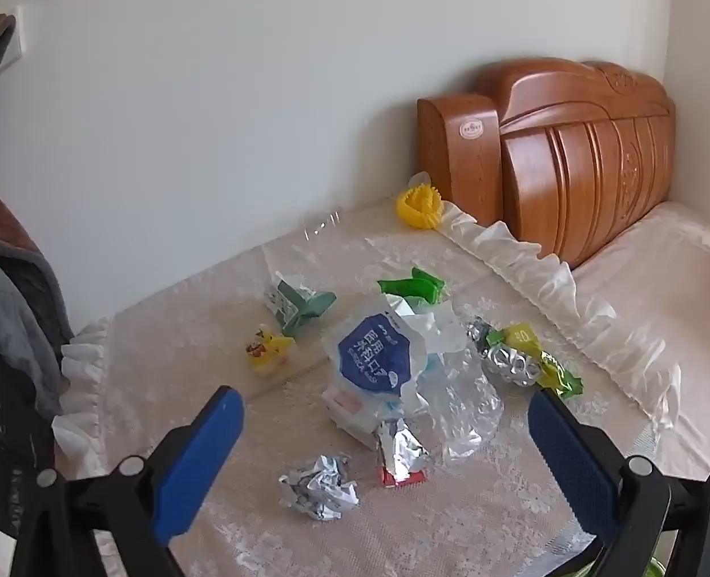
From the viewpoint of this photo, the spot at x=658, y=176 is 950 mm away.
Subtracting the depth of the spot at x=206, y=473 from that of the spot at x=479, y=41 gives 475 mm.
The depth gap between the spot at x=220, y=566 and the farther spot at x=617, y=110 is 496 mm.
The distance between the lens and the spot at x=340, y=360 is 297 mm.
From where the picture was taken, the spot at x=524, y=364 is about 289 mm away.
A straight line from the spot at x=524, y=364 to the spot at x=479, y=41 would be 643 mm long.
